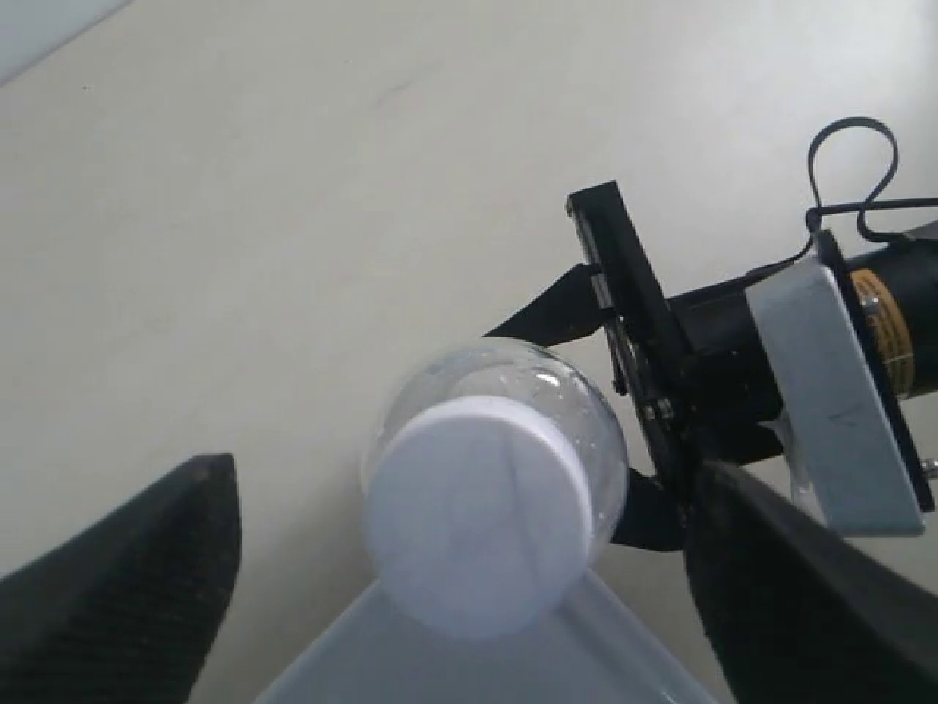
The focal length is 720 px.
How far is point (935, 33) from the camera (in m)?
0.46
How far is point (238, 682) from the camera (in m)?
0.30
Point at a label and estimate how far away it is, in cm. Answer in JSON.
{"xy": [884, 316], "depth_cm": 23.1}
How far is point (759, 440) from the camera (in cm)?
22.3
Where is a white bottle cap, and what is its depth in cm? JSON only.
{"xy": [479, 517], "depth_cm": 11.0}
